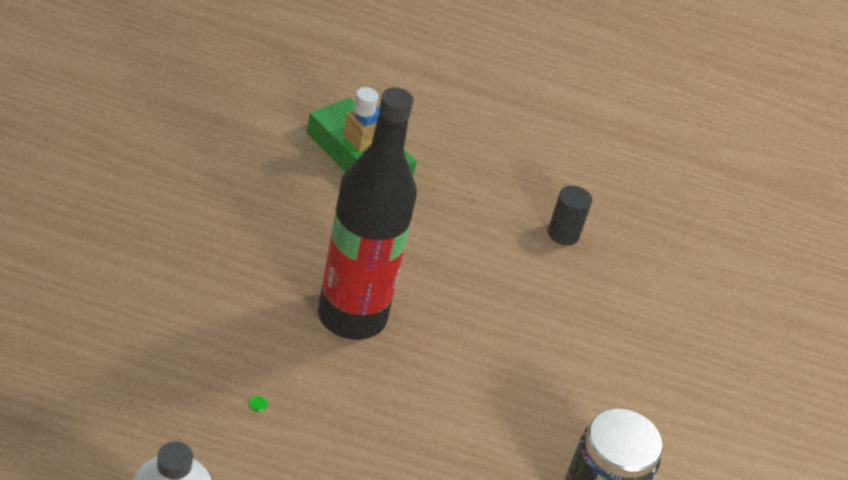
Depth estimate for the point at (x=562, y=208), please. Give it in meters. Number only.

1.69

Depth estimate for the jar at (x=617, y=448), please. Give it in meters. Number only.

1.39

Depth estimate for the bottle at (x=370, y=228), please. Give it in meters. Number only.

1.45

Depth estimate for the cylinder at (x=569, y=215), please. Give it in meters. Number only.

1.69

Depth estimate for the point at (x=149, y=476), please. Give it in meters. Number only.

1.27

